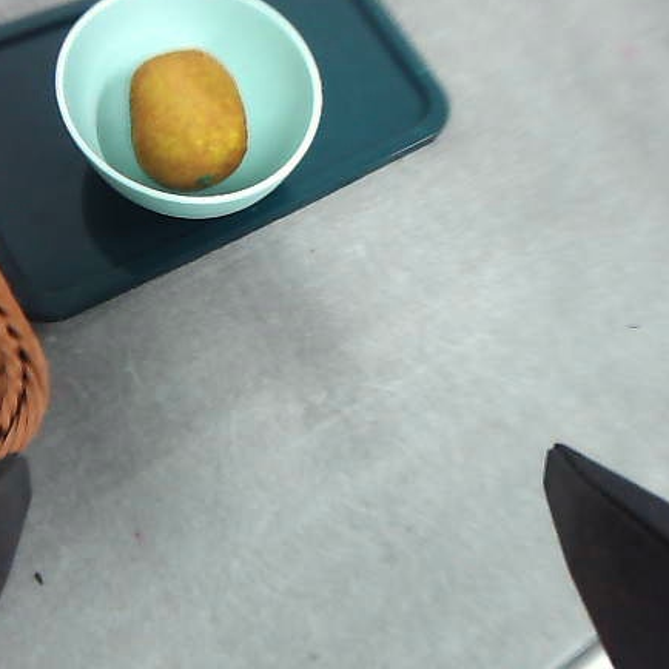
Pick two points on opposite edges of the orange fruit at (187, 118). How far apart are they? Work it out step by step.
Actual size ≈ 5.5 cm
Opposite edges: (131, 127), (244, 111)
Size in the image = sqrt((244 - 131)^2 + (127 - 111)^2) = 114 px
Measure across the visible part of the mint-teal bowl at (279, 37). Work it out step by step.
Actual size ≈ 12.5 cm
Opposite edges: (97, 1), (280, 184)
Size in the image = sqrt((280 - 97)^2 + (184 - 1)^2) = 259 px
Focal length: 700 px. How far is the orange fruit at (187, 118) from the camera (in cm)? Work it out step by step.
Depth = focal length * actual size / size in the image = 700 * 5.5 / 114 = 33.8 cm
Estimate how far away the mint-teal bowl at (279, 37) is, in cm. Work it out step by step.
Depth = focal length * actual size / size in the image = 700 * 12.5 / 259 = 33.8 cm
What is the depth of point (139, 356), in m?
0.33
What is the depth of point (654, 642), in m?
0.09
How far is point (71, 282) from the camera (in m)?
0.34
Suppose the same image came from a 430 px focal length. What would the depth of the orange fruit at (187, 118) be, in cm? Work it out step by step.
Depth = focal length * actual size / size in the image = 430 * 5.5 / 114 = 20.7 cm
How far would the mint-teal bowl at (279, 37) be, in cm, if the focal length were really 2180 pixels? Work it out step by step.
Depth = focal length * actual size / size in the image = 2180 * 12.5 / 259 = 105.2 cm
